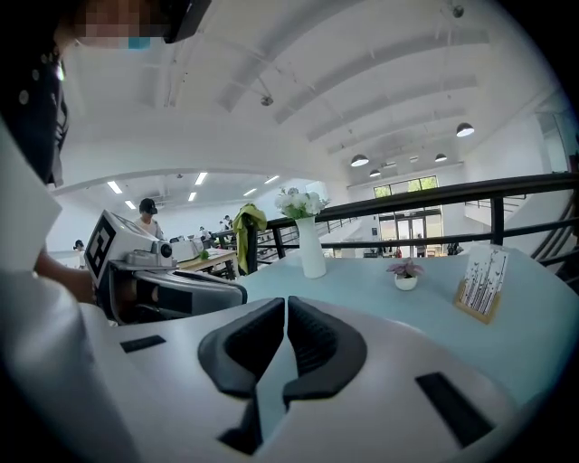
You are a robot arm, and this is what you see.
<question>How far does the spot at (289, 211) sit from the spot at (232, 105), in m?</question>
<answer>roughly 3.122m</answer>
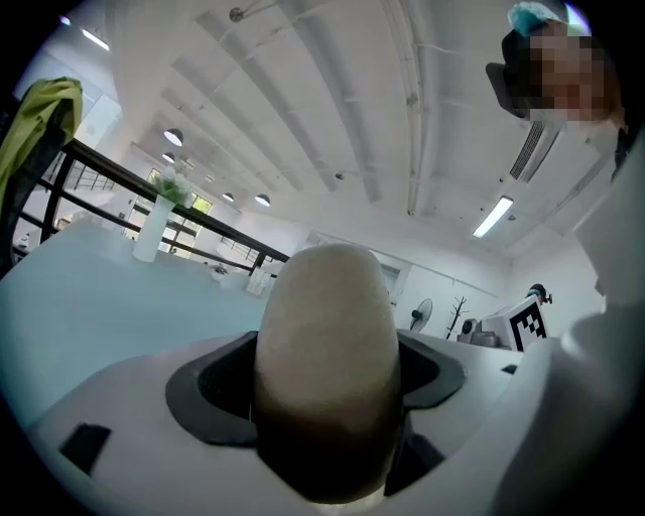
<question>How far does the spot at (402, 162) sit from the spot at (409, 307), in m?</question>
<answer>roughly 3.134m</answer>
